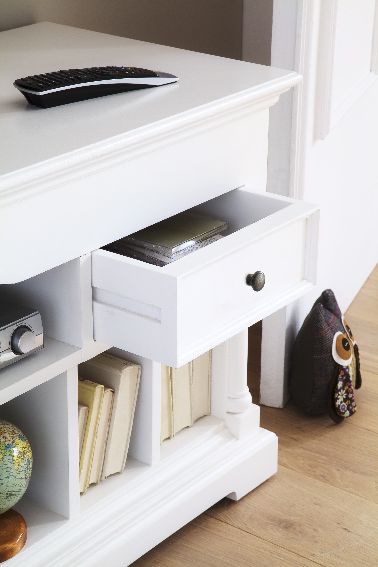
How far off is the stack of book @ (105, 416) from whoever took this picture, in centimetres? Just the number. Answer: 144.1
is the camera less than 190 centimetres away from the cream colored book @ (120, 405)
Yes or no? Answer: Yes
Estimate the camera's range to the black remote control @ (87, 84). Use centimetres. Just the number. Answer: 126.7
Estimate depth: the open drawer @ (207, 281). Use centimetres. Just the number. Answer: 121.3
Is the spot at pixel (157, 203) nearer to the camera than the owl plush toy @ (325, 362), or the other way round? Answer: spot at pixel (157, 203)
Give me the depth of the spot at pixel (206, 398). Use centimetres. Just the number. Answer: 168.4
